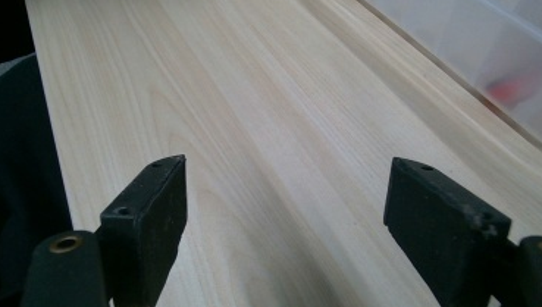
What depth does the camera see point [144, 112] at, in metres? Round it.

About 0.20 metres

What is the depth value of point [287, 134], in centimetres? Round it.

About 17 centimetres

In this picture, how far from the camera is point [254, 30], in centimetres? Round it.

About 22 centimetres

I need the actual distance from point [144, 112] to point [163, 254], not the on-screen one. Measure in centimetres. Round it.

About 14 centimetres

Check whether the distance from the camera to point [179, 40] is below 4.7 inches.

Nope

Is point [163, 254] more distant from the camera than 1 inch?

Yep

